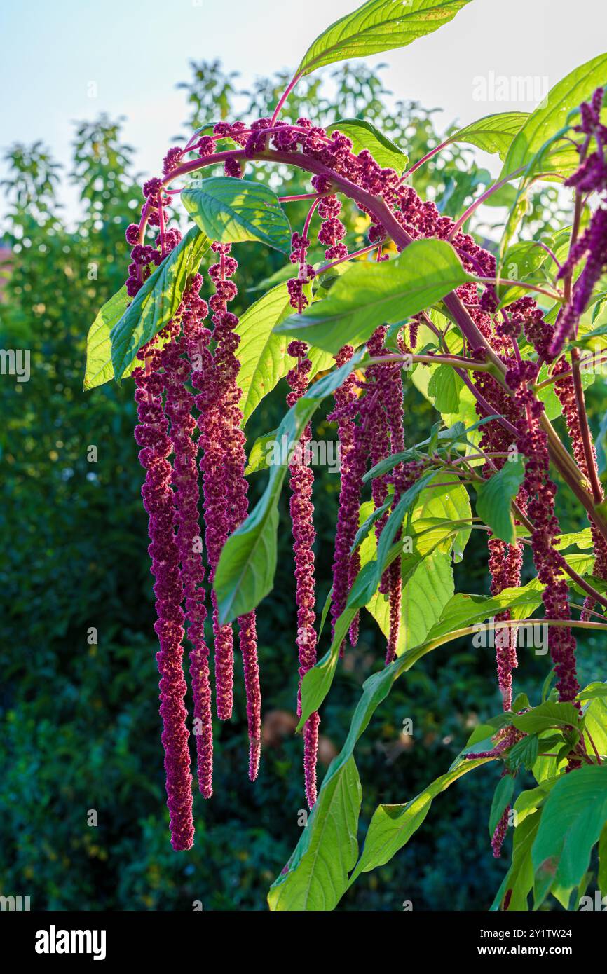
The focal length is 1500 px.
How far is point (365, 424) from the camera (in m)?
1.01
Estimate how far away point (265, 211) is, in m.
0.95
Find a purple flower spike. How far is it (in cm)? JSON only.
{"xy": [165, 593], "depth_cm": 98.5}
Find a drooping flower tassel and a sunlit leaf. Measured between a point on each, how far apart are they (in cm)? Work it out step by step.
Drooping flower tassel: at (237, 511), depth: about 100.5 cm
Sunlit leaf: at (237, 211), depth: about 94.8 cm
Difference across the image: about 19.0 cm
Depth difference = 100.5 - 94.8 = 5.7 cm
Distance = sqrt(difference across the image^2 + depth difference^2) = sqrt(19.0^2 + 5.7^2) = 19.8 cm
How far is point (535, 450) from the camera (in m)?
0.94
